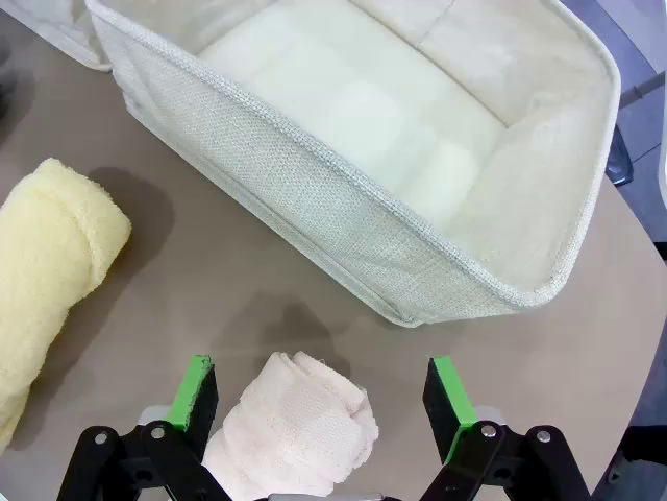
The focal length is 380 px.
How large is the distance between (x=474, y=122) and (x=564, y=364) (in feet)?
0.737

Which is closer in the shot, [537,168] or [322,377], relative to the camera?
[322,377]

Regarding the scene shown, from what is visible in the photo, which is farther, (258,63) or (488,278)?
(258,63)

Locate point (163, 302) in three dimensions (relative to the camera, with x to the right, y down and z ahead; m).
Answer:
(-0.111, 0.029, 0.228)

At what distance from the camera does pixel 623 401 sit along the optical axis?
11.74 inches

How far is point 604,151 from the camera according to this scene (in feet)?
0.528

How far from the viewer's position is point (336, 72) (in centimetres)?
26.7

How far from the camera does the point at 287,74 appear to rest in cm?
25.9

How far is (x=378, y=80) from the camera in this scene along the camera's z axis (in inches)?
10.77

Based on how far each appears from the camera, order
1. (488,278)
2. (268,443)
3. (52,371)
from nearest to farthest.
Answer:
1. (488,278)
2. (268,443)
3. (52,371)

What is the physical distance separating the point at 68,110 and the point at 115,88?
0.140 feet

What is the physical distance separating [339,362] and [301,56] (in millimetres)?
227

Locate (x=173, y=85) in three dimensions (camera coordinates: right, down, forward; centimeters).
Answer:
(-7.2, -7.8, 14.7)

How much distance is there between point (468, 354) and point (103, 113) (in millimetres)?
328

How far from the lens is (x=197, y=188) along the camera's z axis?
0.240 m

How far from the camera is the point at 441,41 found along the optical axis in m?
0.273

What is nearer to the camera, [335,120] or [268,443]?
[268,443]

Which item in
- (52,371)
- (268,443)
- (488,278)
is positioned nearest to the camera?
(488,278)

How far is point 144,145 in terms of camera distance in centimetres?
23.6

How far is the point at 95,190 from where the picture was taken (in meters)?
0.175

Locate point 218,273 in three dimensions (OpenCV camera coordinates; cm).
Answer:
(-7.5, 1.0, 23.7)

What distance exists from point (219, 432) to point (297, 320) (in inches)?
3.56

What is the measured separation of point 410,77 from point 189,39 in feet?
0.580
